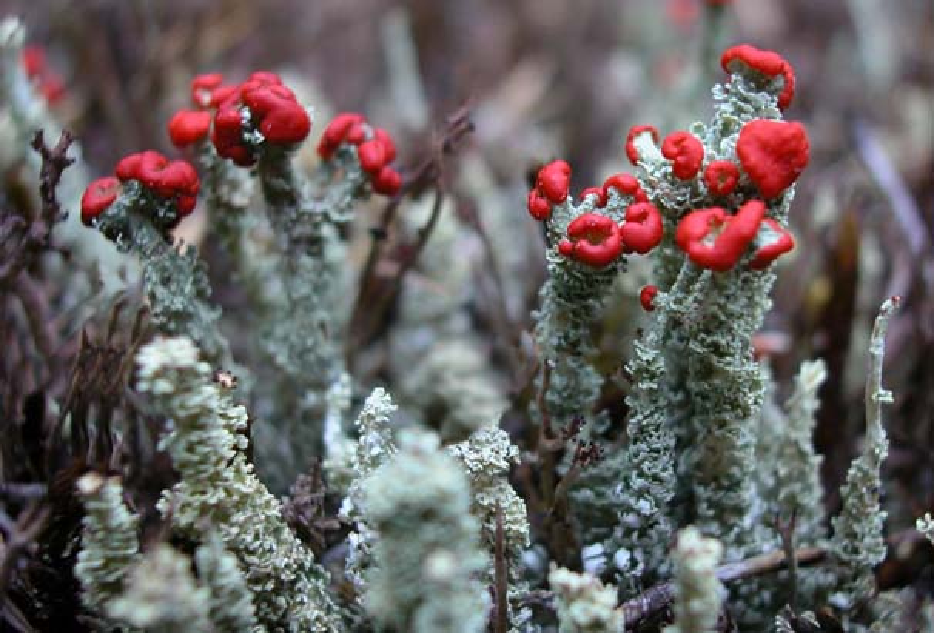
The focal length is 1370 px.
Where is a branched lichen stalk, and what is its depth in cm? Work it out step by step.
Position in the image: (304, 301)
Endpoints: (288, 479), (292, 156)
Size in the image = sqrt((292 - 288)**2 + (479 - 156)**2) = 323 px
Actual size ~ 2.0 cm
Depth = focal length * actual size / size in the image = 1370 * 2.0 / 323 = 8.5 cm
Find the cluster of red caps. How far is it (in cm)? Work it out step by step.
Position in the image: (722, 177)
Endpoints: (715, 270), (765, 51)
Size in the image = sqrt((765 - 715)**2 + (270 - 51)**2) = 225 px
Actual size ~ 1.1 cm
Depth = focal length * actual size / size in the image = 1370 * 1.1 / 225 = 6.7 cm
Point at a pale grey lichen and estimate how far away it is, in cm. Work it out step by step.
Position in the image: (715, 330)
Endpoints: (720, 85), (729, 552)
Size in the image = sqrt((729 - 720)**2 + (552 - 85)**2) = 467 px
Actual size ~ 2.5 cm
Depth = focal length * actual size / size in the image = 1370 * 2.5 / 467 = 7.3 cm
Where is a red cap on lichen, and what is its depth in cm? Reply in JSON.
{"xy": [162, 177], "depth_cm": 7.2}
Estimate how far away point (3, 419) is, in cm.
7.9
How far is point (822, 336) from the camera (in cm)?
9.6
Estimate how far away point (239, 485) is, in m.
0.068
